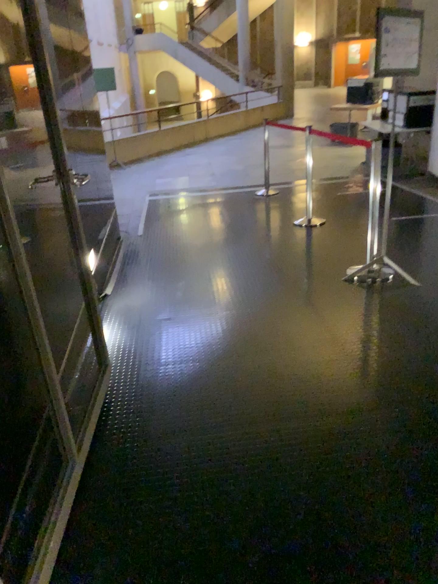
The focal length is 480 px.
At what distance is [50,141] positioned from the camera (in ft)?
6.45

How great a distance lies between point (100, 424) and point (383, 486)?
125 centimetres

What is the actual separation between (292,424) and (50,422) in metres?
1.04

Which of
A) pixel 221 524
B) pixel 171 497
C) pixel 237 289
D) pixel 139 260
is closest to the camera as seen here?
pixel 221 524

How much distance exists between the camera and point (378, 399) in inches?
89.5

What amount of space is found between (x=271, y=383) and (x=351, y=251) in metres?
1.99

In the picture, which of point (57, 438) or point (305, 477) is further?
point (305, 477)

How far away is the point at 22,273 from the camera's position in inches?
60.0

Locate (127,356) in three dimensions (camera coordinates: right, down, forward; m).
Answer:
(-0.52, 0.41, 2.81)

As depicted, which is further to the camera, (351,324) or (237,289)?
(237,289)

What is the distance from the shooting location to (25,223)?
1542 mm

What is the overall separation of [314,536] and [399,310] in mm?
1828

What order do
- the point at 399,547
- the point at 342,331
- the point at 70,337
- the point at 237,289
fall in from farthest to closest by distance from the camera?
the point at 237,289 → the point at 342,331 → the point at 70,337 → the point at 399,547

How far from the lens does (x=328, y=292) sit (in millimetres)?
3455

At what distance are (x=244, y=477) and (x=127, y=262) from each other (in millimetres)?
2711

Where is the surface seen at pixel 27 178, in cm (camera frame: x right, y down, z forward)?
(-61, -34, 153)

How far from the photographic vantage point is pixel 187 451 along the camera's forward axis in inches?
80.0

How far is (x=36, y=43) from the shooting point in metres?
1.81

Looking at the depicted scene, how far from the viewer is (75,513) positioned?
5.76 ft

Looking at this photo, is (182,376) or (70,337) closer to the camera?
(70,337)

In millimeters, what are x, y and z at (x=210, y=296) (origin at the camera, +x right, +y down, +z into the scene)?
(-59, 80, 3514)

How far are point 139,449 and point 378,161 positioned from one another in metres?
2.60

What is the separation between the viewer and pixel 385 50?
3.05 m
